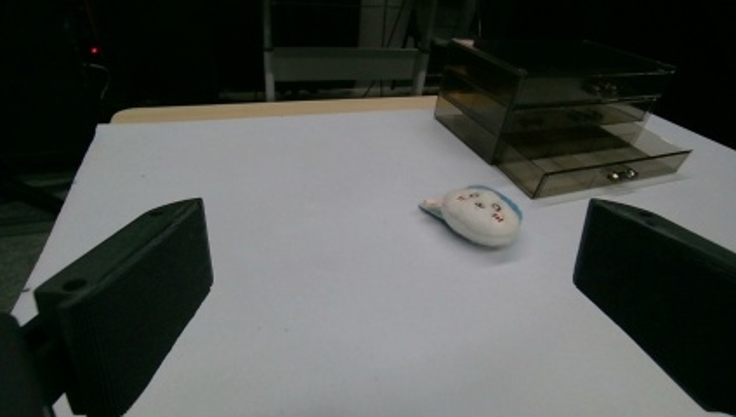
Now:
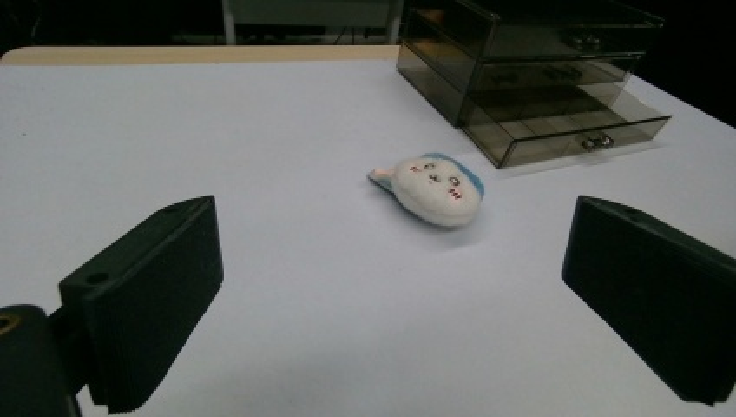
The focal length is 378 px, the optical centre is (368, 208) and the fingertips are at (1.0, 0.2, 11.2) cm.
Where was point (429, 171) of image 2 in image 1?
[474, 199]
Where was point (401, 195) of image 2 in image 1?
[451, 220]
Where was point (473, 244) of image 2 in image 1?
[515, 261]
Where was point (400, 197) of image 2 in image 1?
[449, 222]
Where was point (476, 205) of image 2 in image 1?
[516, 228]
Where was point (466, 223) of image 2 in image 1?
[508, 243]
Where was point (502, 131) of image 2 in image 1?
[534, 166]
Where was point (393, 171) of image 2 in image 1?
[442, 200]
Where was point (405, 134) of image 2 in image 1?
[447, 172]
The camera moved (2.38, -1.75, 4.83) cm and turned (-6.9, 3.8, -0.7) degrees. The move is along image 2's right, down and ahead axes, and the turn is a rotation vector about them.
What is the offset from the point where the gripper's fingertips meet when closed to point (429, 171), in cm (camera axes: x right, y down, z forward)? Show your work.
Same point in image 1: (474, 199)
Lens distortion: small
With the camera's turn undone = (474, 199) rotated by (6.9, -3.8, 0.7) degrees = (449, 155)
Parallax in x = 449 − 429 = 20 px
Pixels from centre = 449 − 368 = 81 px
Depth = (focal length × move right − pixels from centre × move ahead) ÷ parallax = (378 × 2.38 − 81 × 4.83) ÷ 20 = (899.64 − 391.23) ÷ 20 = 508.41 ÷ 20 = 25.4 cm
Right of the camera = (x − centre x) × depth ÷ focal length = (429 − 368) × 25.4 ÷ 378 = 4.1 cm
Down from the camera = (y − centre y) × depth ÷ focal length = (171 − 208) × 25.4 ÷ 378 = -2.5 cm
From the fingertips = (right, down, depth) − fingertips = (4.1, -2.5, 25.4) − (1.0, 0.2, 11.2) = (3.1, -2.7, 14.2) cm
Between the fingers? no
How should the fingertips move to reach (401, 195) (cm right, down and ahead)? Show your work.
Same point in image 1: (451, 220)
Lens distortion: small
With the camera's turn undone = (451, 220) rotated by (6.9, -3.8, 0.7) degrees = (425, 175)
Parallax in x = 425 − 401 = 24 px
Pixels from centre = 425 − 368 = 57 px
Depth = (focal length × move right − pixels from centre × move ahead) ÷ parallax = (378 × 2.38 − 57 × 4.83) ÷ 24 = (899.64 − 275.31) ÷ 24 = 624.33 ÷ 24 = 26.0 cm
Right of the camera = (x − centre x) × depth ÷ focal length = (401 − 368) × 26.0 ÷ 378 = 2.3 cm
Down from the camera = (y − centre y) × depth ÷ focal length = (195 − 208) × 26.0 ÷ 378 = -0.9 cm
From the fingertips = (right, down, depth) − fingertips = (2.3, -0.9, 26.0) − (1.0, 0.2, 11.2) = (1.3, -1.1, 14.8) cm
Between the fingers? no
